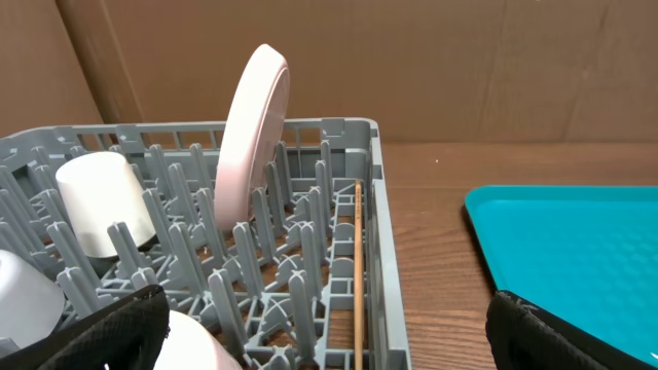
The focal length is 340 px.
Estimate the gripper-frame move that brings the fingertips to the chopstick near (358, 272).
Right by 2.5 cm, down by 12.7 cm, forward by 16.1 cm.
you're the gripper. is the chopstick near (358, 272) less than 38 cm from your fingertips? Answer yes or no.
Yes.
